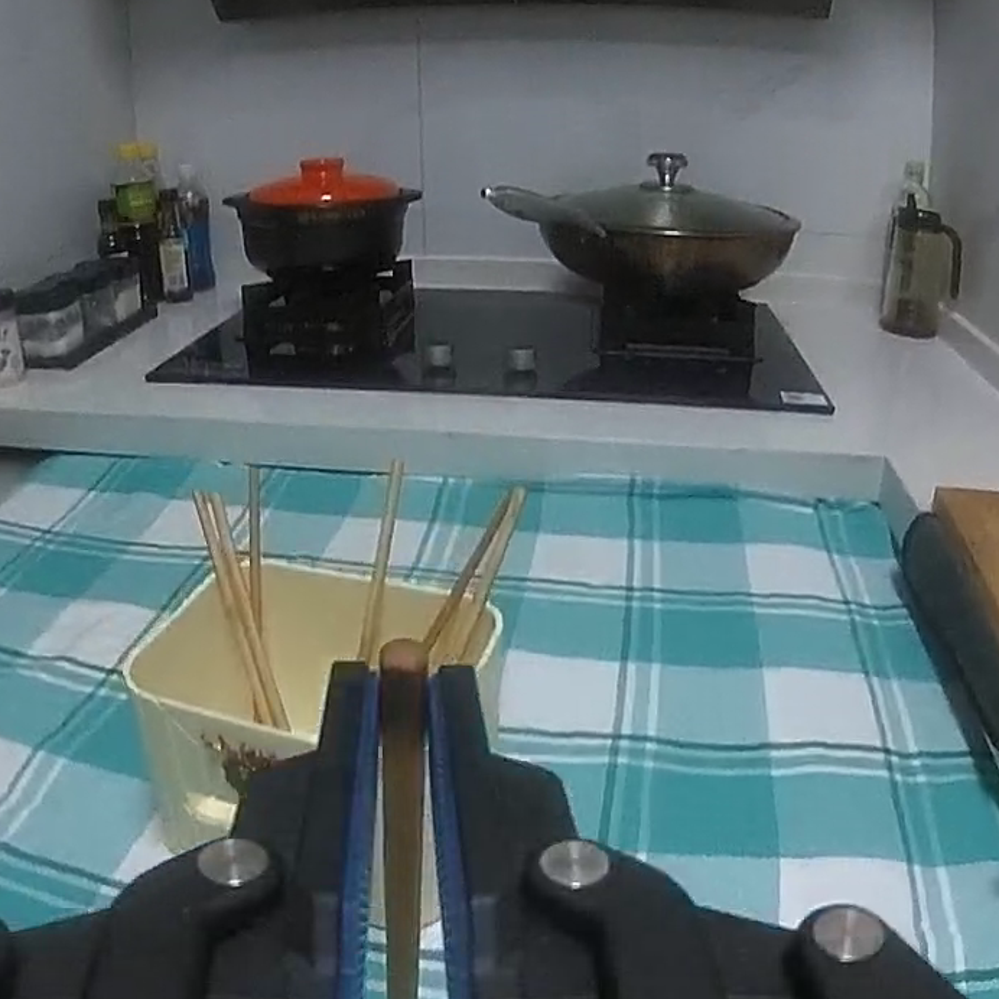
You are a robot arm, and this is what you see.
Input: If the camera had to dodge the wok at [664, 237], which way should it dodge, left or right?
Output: left
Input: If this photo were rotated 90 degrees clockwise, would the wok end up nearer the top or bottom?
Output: bottom
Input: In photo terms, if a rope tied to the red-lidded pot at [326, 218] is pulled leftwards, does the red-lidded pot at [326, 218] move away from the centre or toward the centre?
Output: away from the centre
